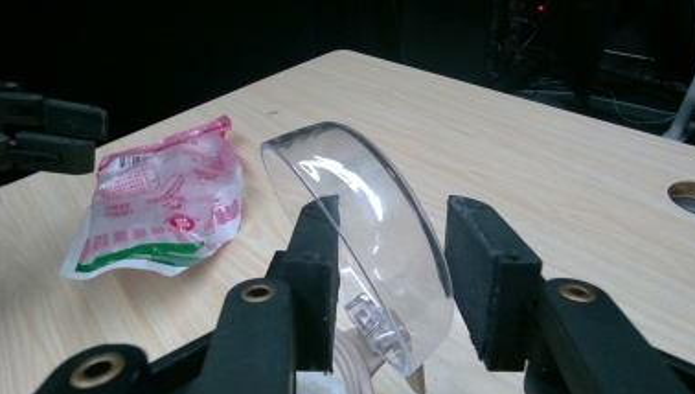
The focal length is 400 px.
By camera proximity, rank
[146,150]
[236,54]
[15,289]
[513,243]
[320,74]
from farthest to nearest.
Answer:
[236,54], [320,74], [146,150], [15,289], [513,243]

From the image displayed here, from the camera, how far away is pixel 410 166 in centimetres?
40.3

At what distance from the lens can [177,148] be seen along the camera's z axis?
0.40 m

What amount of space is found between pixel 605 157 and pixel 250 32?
3.866 ft

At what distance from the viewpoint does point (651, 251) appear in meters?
0.29

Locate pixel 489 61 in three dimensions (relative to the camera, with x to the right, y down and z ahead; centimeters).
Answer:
(58.2, -55.1, 162.0)

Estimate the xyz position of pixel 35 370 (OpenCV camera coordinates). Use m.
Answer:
(-0.209, 0.117, 0.269)

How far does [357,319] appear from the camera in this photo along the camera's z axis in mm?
156

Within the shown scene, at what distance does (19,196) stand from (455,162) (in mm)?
468

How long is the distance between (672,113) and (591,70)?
463 millimetres

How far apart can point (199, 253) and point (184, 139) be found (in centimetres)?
17.0

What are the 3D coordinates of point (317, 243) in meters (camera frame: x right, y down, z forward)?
(-0.006, 0.009, 0.080)

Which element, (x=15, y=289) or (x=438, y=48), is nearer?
(x=15, y=289)

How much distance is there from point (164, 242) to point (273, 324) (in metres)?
0.27

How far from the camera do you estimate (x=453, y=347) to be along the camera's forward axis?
9.72 inches

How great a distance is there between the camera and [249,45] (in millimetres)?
1307

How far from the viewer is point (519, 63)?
6.010ft

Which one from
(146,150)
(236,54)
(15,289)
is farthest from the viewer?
(236,54)

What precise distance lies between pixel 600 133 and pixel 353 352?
1.300ft

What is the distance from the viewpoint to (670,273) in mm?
271

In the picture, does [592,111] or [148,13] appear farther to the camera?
[592,111]

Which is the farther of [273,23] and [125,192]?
[273,23]

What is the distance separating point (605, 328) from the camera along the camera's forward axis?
0.193ft
